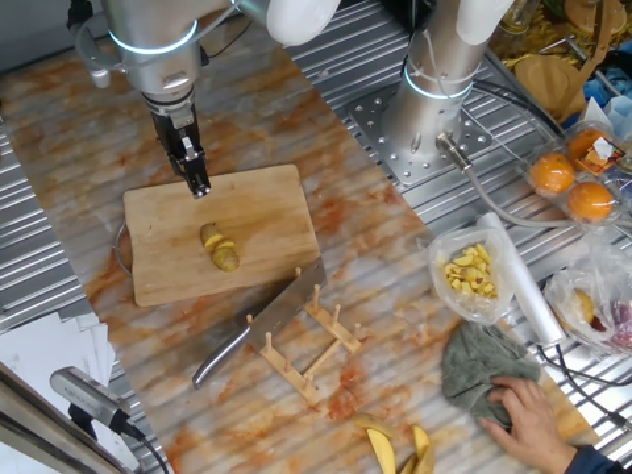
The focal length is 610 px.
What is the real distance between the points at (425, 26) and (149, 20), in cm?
53.3
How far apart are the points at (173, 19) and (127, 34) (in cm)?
5.5
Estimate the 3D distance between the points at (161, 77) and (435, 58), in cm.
50.6
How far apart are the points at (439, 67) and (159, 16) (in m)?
0.550
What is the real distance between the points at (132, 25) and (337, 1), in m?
0.222
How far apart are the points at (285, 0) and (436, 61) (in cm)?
48.3
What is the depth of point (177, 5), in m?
0.642
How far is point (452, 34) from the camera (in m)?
0.961
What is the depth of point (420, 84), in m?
1.079
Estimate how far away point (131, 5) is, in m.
0.622
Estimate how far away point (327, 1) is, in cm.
63.9
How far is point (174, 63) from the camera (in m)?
0.706
